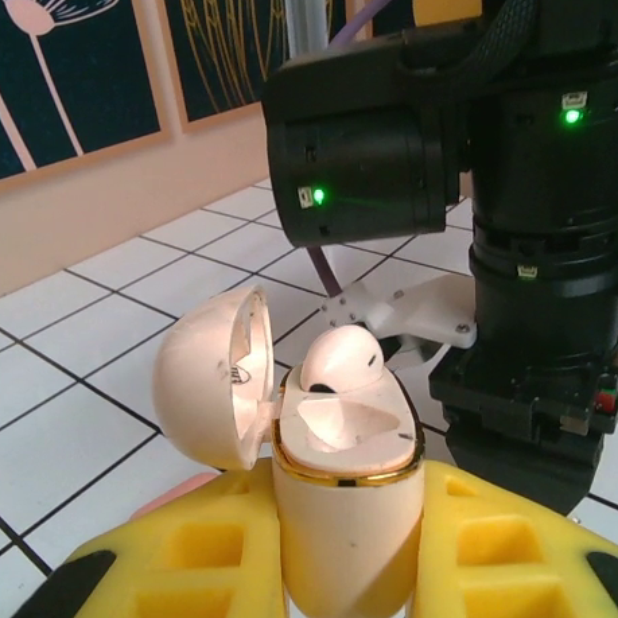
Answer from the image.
Prompt: What is the true 3D distance from the earbud @ (x=345, y=357) to the lid @ (x=214, y=361)?
Response: 1.3 in.

Prompt: Check whether the width of the earbud is under 1 in. (Y/N)
Response: Y.

Prompt: Which is the more distant of the lid and the earbud?
Response: The earbud.

